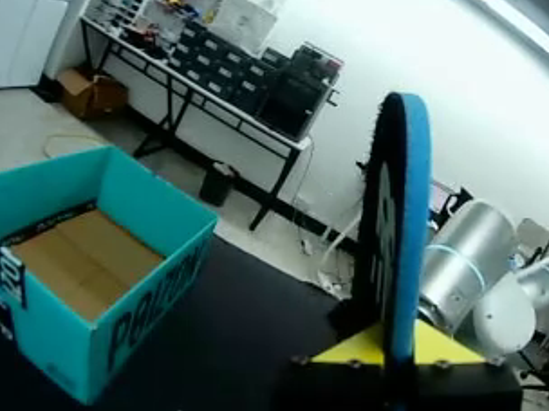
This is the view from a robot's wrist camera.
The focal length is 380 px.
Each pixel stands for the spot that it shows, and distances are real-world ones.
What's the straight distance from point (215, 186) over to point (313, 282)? 103.8 cm
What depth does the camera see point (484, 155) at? 288.6 cm
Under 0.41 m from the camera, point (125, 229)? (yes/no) no
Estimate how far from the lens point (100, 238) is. 71.3 cm
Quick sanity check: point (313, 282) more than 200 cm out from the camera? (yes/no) yes
